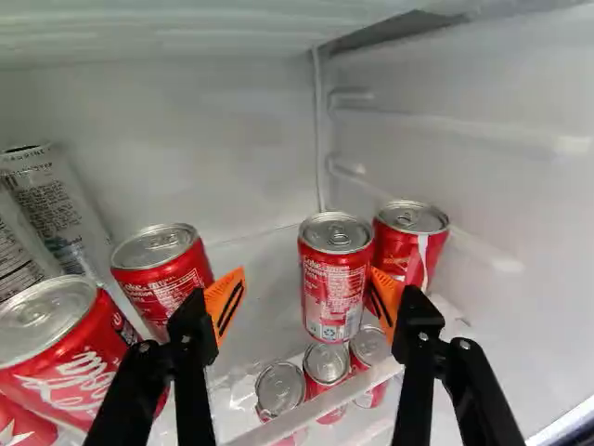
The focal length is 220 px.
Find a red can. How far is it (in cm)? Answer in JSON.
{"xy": [335, 243], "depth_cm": 15.0}
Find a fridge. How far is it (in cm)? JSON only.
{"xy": [236, 120], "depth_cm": 29.2}
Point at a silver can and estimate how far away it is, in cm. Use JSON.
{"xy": [71, 213], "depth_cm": 21.5}
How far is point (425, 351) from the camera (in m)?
0.109
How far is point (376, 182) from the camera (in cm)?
27.0
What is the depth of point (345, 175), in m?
0.325
